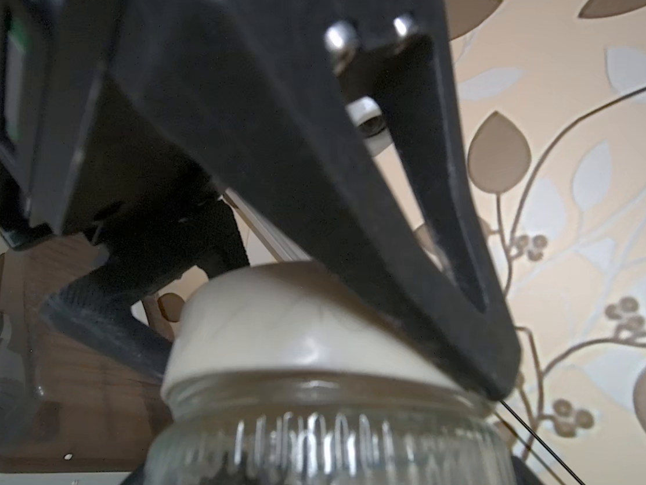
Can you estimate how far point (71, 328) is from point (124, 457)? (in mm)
approx. 377 millimetres
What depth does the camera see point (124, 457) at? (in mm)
approx. 420 millimetres
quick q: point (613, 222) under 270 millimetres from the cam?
no
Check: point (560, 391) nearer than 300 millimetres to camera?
no
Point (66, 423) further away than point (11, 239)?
yes
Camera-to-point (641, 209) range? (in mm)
approx. 397 millimetres
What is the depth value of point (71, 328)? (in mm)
approx. 128 millimetres
